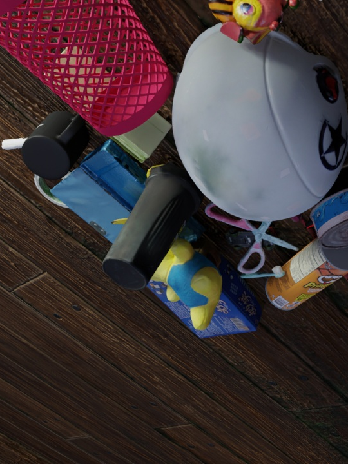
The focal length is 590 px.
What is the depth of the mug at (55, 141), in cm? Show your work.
Edges: (82, 118), (31, 171)
Actual size across the view: about 11.6 cm
Size in the image = sqrt((82 - 31)^2 + (171 - 118)^2) = 74 px
Distance = focal length * actual size / size in the image = 590 * 11.6 / 74 = 92.5 cm
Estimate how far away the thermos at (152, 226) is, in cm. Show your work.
Edges: (184, 169), (123, 288)
Actual size across the view: about 20.5 cm
Size in the image = sqrt((184 - 123)^2 + (288 - 169)^2) = 134 px
Distance = focal length * actual size / size in the image = 590 * 20.5 / 134 = 90.3 cm
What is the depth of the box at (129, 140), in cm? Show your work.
Edges: (57, 60), (160, 141)
Actual size across the view: about 19.4 cm
Size in the image = sqrt((160 - 57)^2 + (141 - 60)^2) = 131 px
Distance = focal length * actual size / size in the image = 590 * 19.4 / 131 = 87.4 cm
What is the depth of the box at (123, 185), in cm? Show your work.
Edges: (94, 149), (196, 240)
Actual size across the view: about 24.3 cm
Size in the image = sqrt((196 - 94)^2 + (240 - 149)^2) = 137 px
Distance = focal length * actual size / size in the image = 590 * 24.3 / 137 = 104.6 cm
